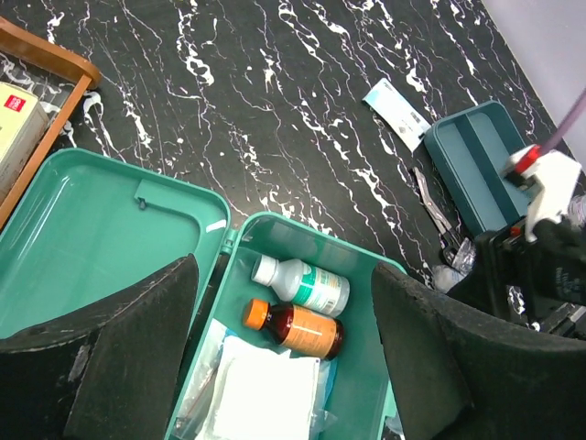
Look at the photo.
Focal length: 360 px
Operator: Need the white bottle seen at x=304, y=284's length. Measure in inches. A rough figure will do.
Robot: 4
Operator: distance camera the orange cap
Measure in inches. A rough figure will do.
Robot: 14
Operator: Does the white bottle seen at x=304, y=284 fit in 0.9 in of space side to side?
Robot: no
